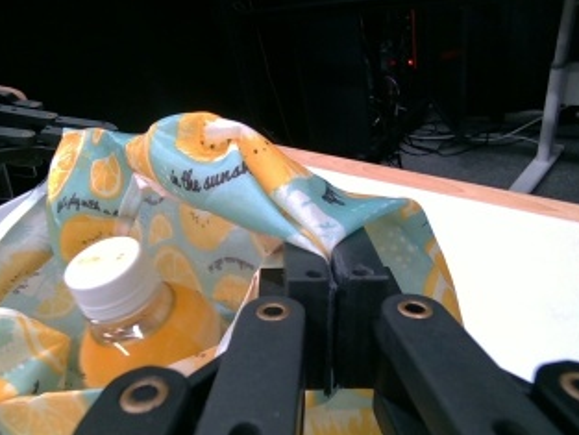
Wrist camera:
So how far away from us is the spot at (123, 302) in this picture in metres? Digits only. -> 0.15
How distant is the spot at (156, 315) from the spot at (304, 111) in metres? Digits only. -> 1.56
Can you tell me whether the spot at (572, 58) or the spot at (156, 315) is closer to the camera? -> spot at (156, 315)
